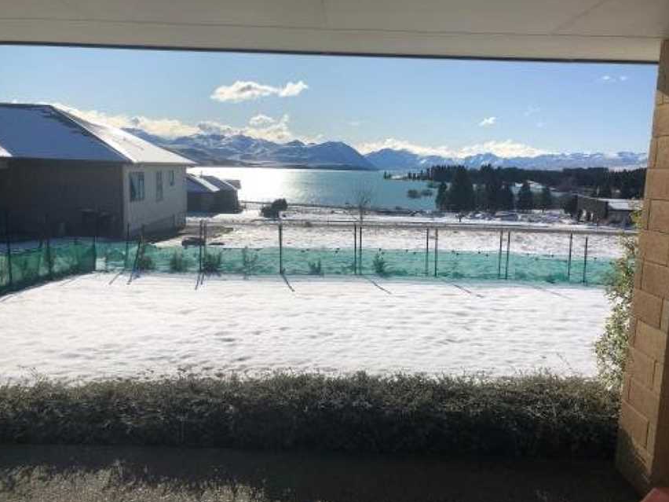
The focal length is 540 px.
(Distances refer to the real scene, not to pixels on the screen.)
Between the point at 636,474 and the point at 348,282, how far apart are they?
9741 mm

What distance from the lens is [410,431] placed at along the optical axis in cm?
387

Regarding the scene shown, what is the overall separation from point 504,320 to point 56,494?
7946 millimetres

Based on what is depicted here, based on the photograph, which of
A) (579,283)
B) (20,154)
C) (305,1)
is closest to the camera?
(305,1)

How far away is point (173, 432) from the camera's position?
12.8 feet

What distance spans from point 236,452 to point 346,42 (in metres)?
2.97

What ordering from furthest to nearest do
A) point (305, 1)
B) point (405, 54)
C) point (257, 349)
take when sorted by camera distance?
1. point (257, 349)
2. point (405, 54)
3. point (305, 1)

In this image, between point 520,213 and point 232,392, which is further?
point 520,213

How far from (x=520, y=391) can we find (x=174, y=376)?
3675 millimetres

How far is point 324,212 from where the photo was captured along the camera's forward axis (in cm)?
4322

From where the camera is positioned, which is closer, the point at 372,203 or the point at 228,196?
the point at 228,196

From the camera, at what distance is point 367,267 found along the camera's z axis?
1448 cm

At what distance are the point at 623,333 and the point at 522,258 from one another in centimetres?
1202

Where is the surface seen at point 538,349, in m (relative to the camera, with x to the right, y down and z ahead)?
(2.99, 1.44, 7.89)

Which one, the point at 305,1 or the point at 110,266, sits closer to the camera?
the point at 305,1

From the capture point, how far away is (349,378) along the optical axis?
176 inches

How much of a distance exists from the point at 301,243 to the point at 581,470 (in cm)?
1930

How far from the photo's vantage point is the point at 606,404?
13.1 ft

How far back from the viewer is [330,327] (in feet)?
28.9

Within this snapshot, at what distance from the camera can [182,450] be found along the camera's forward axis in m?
3.86

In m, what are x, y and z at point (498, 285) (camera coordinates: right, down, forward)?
(3.99, 0.84, 13.10)

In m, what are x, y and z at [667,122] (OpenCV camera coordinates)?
(2.02, -0.78, 3.27)

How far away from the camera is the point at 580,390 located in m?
4.20
